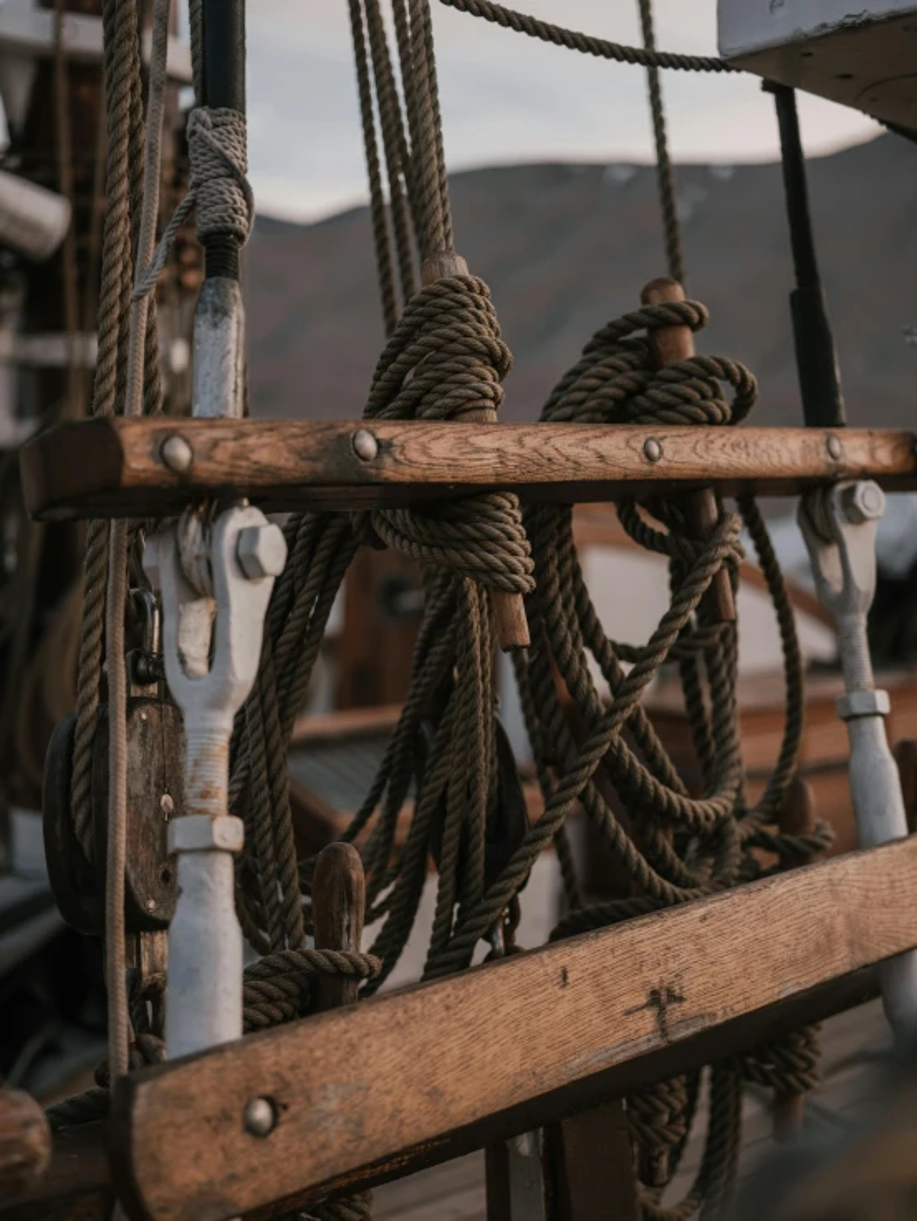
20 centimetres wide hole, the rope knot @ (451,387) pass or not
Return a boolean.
True
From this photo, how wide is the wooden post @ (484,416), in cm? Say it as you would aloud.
Three centimetres
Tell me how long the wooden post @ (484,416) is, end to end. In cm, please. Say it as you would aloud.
Thirty-nine centimetres
